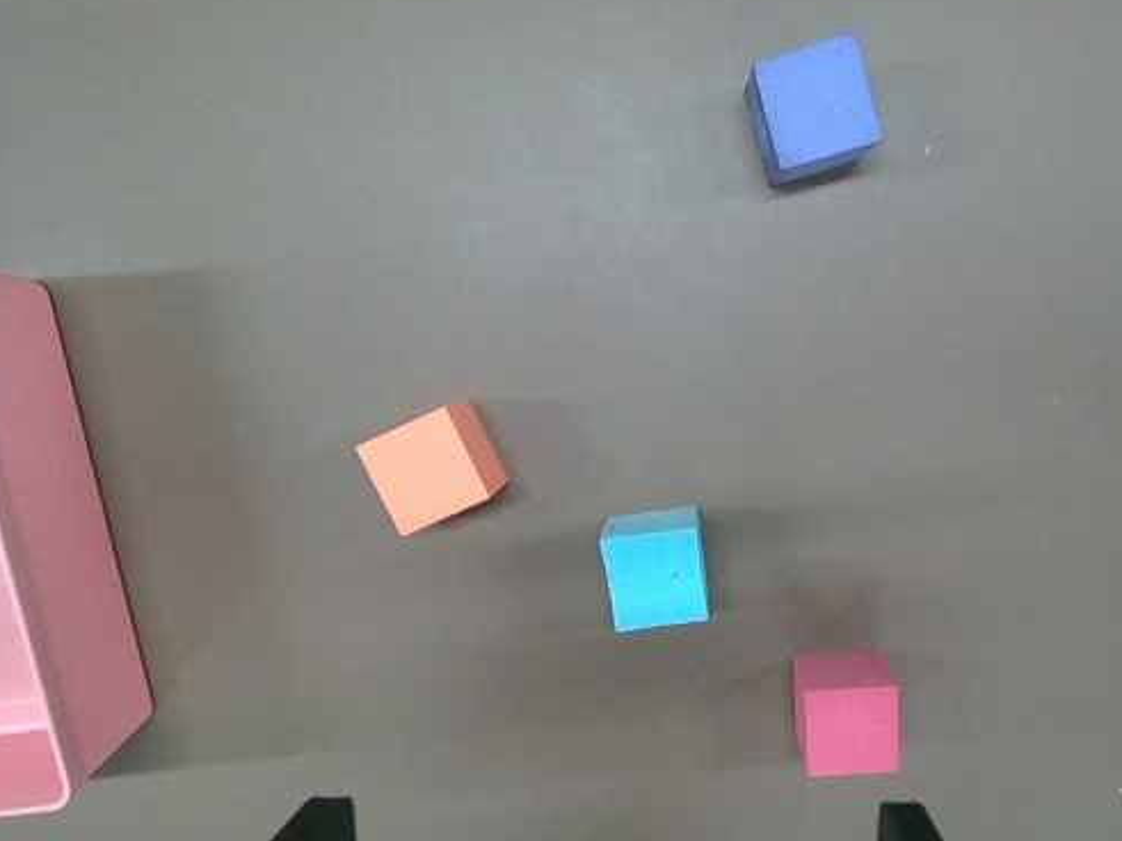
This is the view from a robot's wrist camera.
Width across the blue block at pixel <810, 94>, please.
A) 10.7 centimetres B) 2.7 centimetres C) 4.3 centimetres D) 6.8 centimetres
D)
Depth reading at the pink bin at pixel <42, 677>?
A) 50.6 centimetres B) 83.0 centimetres
A)
Straight-line distance, the blue block at pixel <810, 94> to the pink bin at pixel <42, 677>?
A) 433.3 centimetres B) 217.3 centimetres C) 54.6 centimetres D) 108.9 centimetres
C)
